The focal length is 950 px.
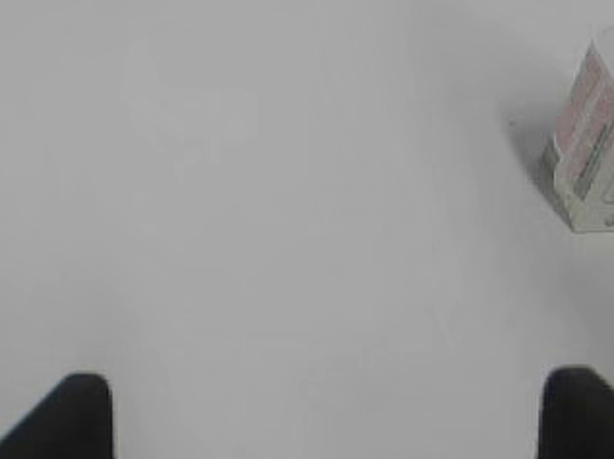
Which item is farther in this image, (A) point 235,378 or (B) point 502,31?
(B) point 502,31

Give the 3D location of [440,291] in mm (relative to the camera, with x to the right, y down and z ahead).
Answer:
(56, 26, 401)

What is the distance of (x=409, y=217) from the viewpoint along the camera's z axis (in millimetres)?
426

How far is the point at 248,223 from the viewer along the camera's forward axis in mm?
412

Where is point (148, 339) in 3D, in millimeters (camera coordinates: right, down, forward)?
(-61, 42, 369)

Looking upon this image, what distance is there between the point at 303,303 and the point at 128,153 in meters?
0.11

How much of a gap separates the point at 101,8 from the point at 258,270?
0.18 metres

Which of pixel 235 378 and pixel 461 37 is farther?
pixel 461 37

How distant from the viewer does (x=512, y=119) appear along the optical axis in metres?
0.48

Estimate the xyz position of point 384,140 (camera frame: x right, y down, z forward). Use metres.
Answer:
(0.037, -0.043, 0.456)

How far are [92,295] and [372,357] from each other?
114 mm

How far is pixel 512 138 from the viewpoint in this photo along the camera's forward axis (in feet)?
1.54

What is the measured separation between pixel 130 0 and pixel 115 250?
0.17 metres

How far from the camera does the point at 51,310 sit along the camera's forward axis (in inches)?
14.68

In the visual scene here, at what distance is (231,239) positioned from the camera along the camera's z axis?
0.41m

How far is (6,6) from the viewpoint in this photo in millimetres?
484

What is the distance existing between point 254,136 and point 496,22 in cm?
17.1

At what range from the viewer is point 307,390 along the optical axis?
0.36 m

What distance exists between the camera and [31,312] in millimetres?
371

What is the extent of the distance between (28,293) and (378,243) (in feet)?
0.48
